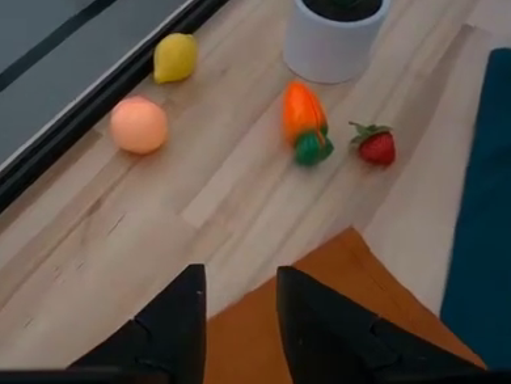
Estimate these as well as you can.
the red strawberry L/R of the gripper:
Right.
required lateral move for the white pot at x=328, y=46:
Right.
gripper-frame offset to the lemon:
39 mm to the left, 71 mm up, 369 mm forward.
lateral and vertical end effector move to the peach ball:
70 mm to the left, 10 mm up.
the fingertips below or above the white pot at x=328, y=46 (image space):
Below.
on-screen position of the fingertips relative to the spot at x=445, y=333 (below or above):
Above.
